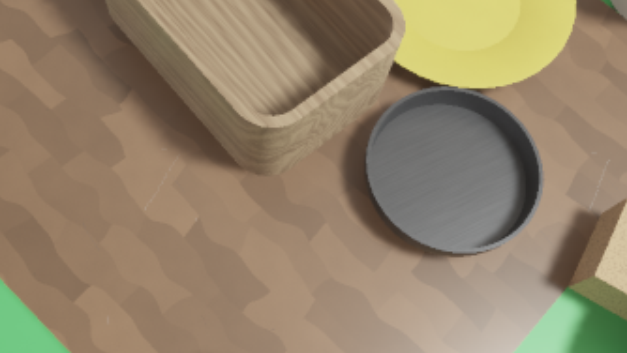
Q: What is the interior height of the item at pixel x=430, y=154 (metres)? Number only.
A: 0.015
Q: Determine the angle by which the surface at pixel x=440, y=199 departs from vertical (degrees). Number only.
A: 90
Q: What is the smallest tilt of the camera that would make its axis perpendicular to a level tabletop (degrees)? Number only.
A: 24
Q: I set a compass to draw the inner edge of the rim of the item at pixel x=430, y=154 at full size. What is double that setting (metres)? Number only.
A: 0.107
